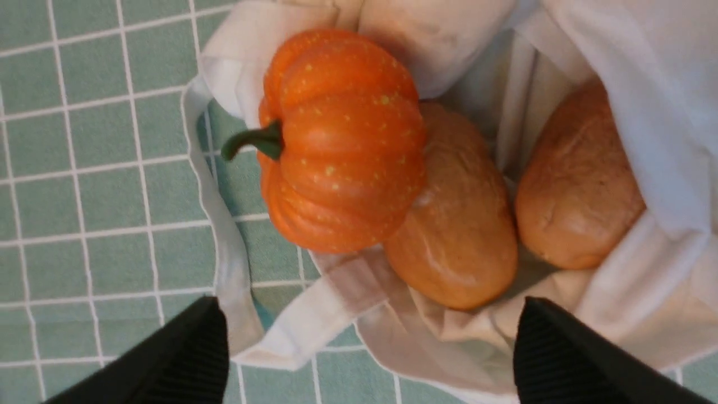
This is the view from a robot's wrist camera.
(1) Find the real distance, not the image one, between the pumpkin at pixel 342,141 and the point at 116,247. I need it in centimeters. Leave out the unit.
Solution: 20.9
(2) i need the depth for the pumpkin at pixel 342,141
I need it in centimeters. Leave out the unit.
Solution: 17.4
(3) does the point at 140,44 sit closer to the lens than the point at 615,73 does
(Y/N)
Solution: N
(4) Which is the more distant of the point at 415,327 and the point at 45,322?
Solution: point at 45,322
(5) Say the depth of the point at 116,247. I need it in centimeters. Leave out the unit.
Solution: 31.6
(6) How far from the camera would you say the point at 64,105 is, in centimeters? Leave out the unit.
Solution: 31.7
